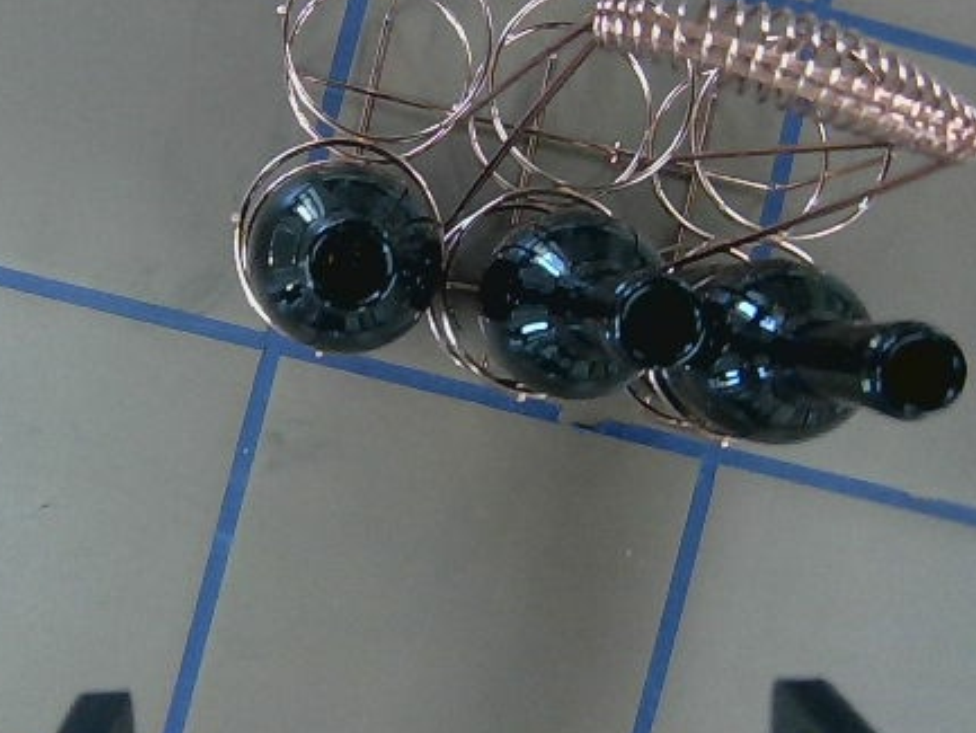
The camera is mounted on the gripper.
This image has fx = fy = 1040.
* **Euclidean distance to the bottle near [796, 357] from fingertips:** 229 mm.
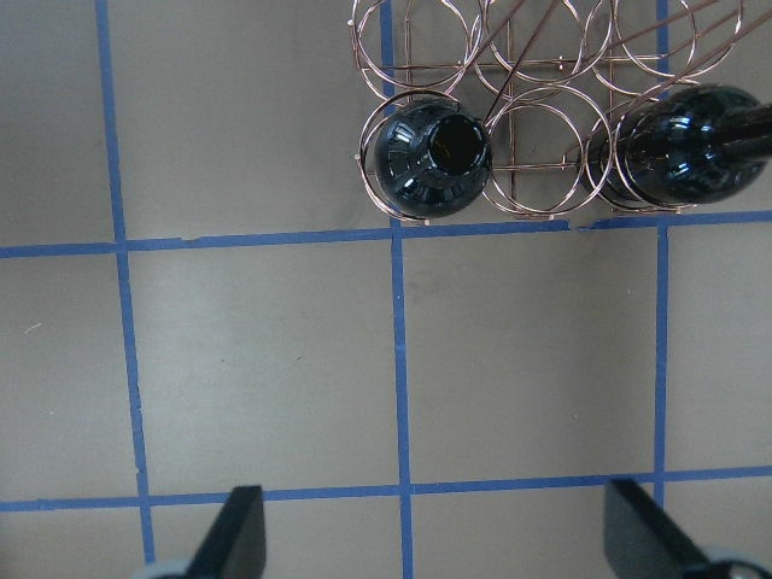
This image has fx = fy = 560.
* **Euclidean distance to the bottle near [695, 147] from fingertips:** 264 mm.
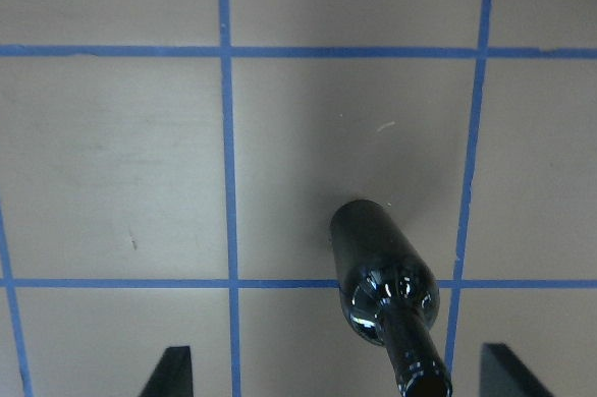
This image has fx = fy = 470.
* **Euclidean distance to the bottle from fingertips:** 172 mm.
